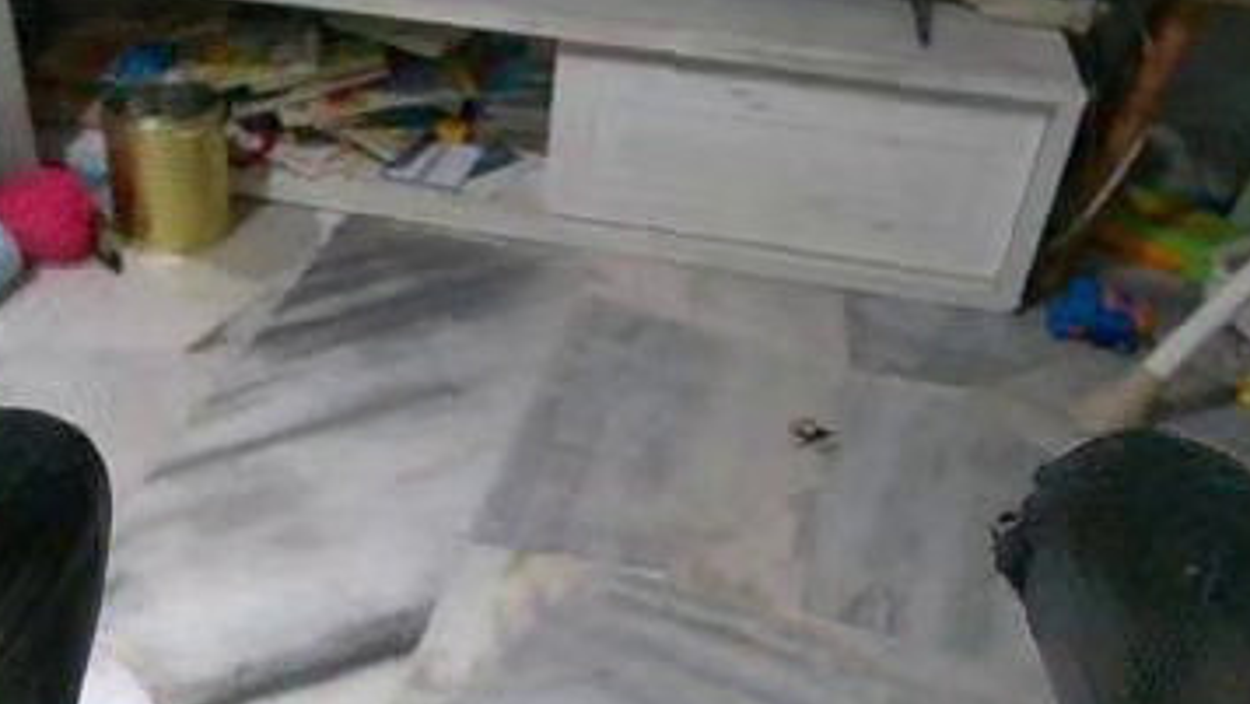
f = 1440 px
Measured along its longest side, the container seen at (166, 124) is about 18 centimeters.
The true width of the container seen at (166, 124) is 13 centimeters.
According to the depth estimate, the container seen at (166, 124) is 154 centimeters from the camera.
